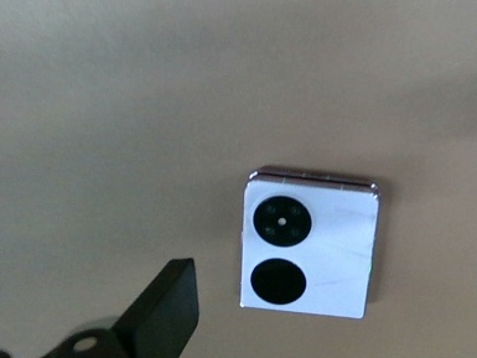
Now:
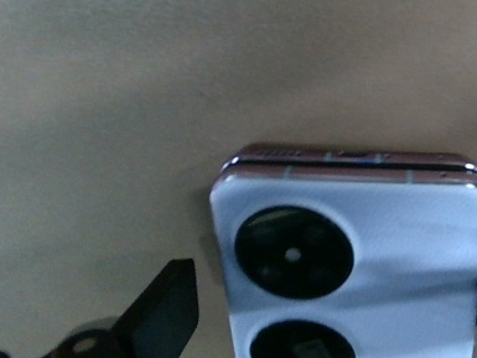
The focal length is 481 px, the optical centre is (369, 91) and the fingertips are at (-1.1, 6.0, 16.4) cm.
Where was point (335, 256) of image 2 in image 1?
[302, 223]
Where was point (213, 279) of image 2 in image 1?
[230, 241]
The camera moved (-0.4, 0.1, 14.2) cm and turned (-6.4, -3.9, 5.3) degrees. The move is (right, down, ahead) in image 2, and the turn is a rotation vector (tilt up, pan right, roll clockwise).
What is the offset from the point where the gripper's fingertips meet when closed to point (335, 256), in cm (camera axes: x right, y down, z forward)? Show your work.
Same point in image 1: (302, 223)
Lens distortion: small
With the camera's turn undone = (302, 223) rotated by (6.4, 3.9, -5.3) degrees = (346, 170)
Disparity in y = 170 − 256 = -86 px
Pixels from centre = 170 − 91 = 79 px
Depth = (focal length × move down − pixels from centre × move ahead) ÷ disparity = (481 × 0.1 − 79 × 14.2) ÷ (-86) = (48.1 − 1121.8) ÷ (-86) = -1073.7 ÷ (-86) = 12.5 cm
Right of the camera = (x − centre x) × depth ÷ focal length = (335 − 369) × 12.5 ÷ 481 = -0.9 cm
Down from the camera = (y − centre y) × depth ÷ focal length = (256 − 91) × 12.5 ÷ 481 = 4.3 cm
Offset = (right, down, depth) − fingertips = (-0.9, 4.3, 12.5) − (-1.1, 6.0, 16.4) = (0.2, -1.7, -3.9) cm
Would the fingertips close on that exact spot? no
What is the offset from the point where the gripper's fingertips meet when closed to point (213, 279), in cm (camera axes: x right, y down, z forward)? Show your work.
Same point in image 1: (230, 241)
Lens distortion: small
With the camera's turn undone = (230, 241) rotated by (6.4, 3.9, -5.3) degrees = (280, 192)
Disparity in y = 192 − 279 = -87 px
Pixels from centre = 192 − 91 = 101 px
Depth = (focal length × move down − pixels from centre × move ahead) ÷ disparity = (481 × 0.1 − 101 × 14.2) ÷ (-87) = (48.1 − 1434.2) ÷ (-87) = -1386.1 ÷ (-87) = 15.9 cm
Right of the camera = (x − centre x) × depth ÷ focal length = (213 − 369) × 15.9 ÷ 481 = -5.2 cm
Down from the camera = (y − centre y) × depth ÷ focal length = (279 − 91) × 15.9 ÷ 481 = 6.2 cm
Offset = (right, down, depth) − fingertips = (-5.2, 6.2, 15.9) − (-1.1, 6.0, 16.4) = (-4.1, 0.2, -0.5) cm
Would the fingertips close on that exact spot? maybe
